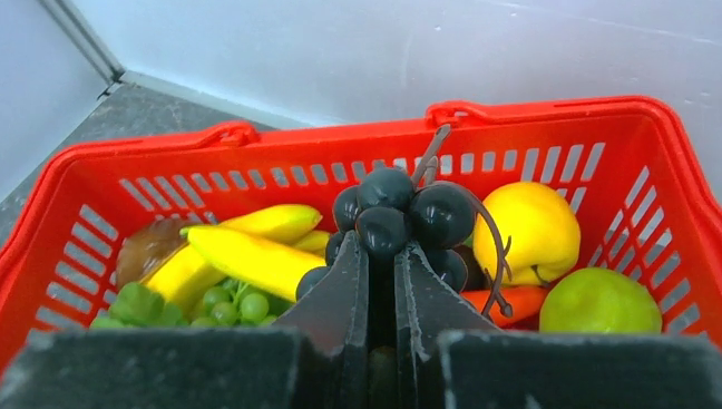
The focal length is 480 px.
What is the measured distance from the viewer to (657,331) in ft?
0.935

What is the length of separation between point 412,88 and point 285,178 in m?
0.220

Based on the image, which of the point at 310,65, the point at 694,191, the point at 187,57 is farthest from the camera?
the point at 187,57

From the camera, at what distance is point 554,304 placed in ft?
1.021

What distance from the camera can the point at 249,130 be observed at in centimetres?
34.7

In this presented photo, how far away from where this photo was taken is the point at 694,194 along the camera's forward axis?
10.41 inches

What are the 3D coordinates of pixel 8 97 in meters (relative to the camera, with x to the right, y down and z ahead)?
(-0.523, -0.160, 0.738)

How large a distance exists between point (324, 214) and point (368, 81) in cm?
22.2

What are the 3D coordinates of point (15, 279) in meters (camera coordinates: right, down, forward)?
(-0.223, 0.048, 0.325)

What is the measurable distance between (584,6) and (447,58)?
0.467 feet

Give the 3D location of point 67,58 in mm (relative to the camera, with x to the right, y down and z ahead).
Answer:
(-470, -235, 790)

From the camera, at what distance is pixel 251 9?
55.2cm

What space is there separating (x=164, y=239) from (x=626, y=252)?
358 millimetres

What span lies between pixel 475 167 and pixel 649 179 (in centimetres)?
11.7

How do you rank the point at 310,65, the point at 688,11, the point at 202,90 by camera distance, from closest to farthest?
the point at 688,11 < the point at 310,65 < the point at 202,90

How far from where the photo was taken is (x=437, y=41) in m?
0.458

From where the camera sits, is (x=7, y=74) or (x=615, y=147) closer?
(x=615, y=147)

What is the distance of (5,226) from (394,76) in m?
0.565

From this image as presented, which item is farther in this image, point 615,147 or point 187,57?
point 187,57

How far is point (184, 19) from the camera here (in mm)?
635

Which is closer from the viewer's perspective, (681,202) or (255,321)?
(681,202)

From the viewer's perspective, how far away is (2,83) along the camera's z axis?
0.723 m

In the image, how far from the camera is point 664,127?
28.8 cm
